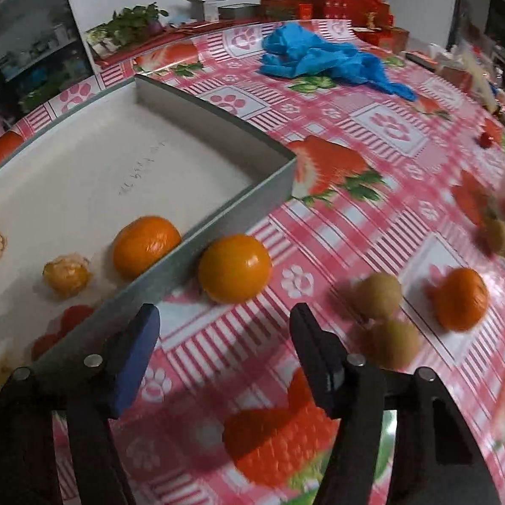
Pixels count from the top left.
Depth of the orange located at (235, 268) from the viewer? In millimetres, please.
Around 114 millimetres
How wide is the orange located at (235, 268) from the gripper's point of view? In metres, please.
Around 0.035 metres
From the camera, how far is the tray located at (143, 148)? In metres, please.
Around 0.202 metres
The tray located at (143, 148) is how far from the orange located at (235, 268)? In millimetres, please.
Around 145 millimetres
